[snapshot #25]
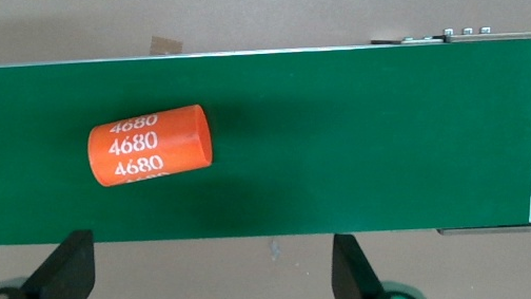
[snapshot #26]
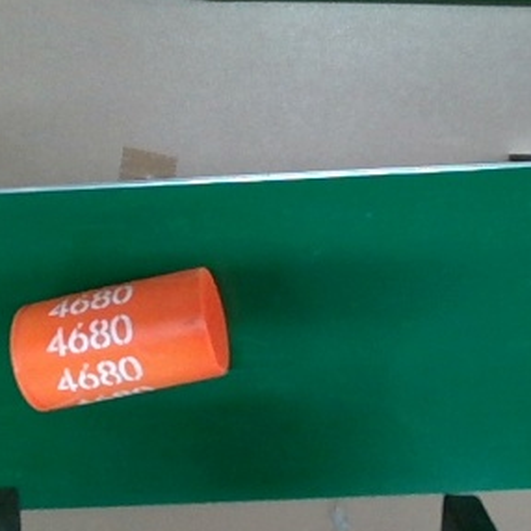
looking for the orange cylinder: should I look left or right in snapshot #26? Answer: Left
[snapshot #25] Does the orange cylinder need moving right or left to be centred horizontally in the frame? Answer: Right
